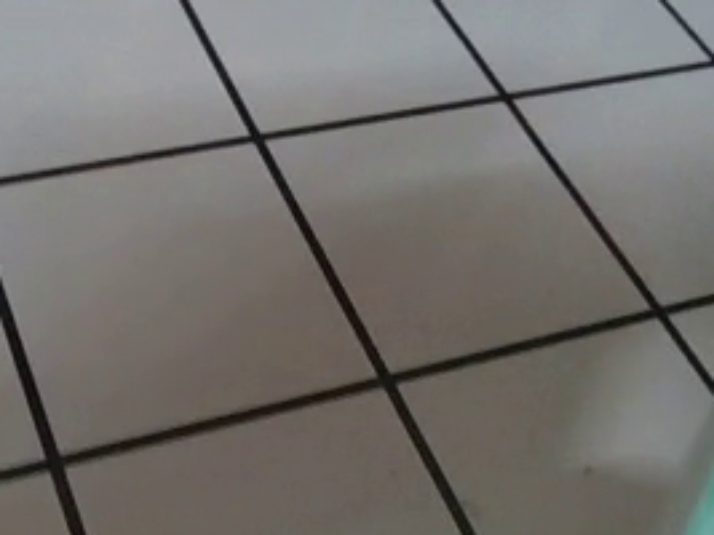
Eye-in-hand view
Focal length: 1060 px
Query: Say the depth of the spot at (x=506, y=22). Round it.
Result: 44 cm
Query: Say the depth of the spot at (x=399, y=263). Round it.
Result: 34 cm
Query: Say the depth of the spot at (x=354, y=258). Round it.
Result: 34 cm
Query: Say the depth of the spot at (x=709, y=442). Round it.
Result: 32 cm
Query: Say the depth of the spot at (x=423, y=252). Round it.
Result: 35 cm
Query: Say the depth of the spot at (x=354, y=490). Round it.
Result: 29 cm
